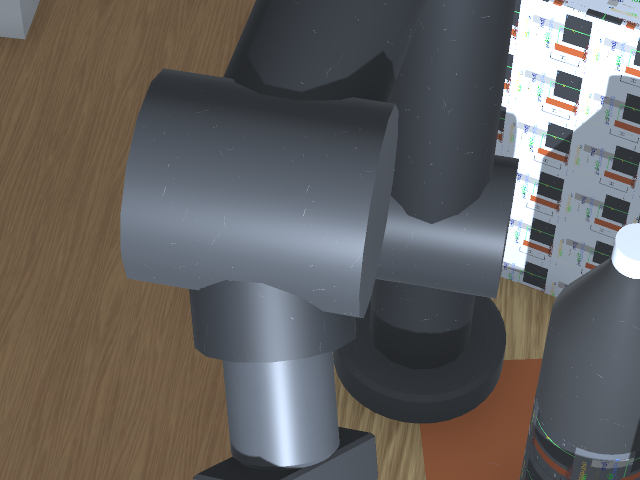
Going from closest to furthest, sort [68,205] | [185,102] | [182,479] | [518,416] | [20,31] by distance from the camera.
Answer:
[185,102] < [518,416] < [182,479] < [68,205] < [20,31]

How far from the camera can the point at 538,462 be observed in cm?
115.2

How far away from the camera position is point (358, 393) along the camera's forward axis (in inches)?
51.33

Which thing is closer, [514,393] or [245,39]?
[245,39]

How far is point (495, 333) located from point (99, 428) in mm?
937

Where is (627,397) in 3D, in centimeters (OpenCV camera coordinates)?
(18.8, 9.6, 105.5)

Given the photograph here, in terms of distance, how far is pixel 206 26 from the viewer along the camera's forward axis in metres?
2.637

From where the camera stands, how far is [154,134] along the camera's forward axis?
29.99 inches

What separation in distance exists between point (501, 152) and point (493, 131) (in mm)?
161

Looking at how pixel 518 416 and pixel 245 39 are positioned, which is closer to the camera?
pixel 245 39

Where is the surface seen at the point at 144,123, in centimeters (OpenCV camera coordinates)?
(-7.8, -5.2, 76.4)

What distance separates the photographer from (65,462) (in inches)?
83.13

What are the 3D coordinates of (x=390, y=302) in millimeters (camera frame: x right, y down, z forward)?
(51, 45, 1252)

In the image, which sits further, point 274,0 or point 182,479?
point 182,479

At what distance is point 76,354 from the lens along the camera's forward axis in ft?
7.285

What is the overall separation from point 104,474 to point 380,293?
931mm

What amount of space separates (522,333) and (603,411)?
0.972 ft

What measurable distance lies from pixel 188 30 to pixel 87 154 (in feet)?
0.966

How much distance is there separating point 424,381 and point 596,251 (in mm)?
171

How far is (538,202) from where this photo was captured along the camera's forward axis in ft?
4.329

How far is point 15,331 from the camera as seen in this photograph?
2.243 metres

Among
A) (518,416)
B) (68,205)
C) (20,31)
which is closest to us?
(518,416)

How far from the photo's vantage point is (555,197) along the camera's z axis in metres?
1.307
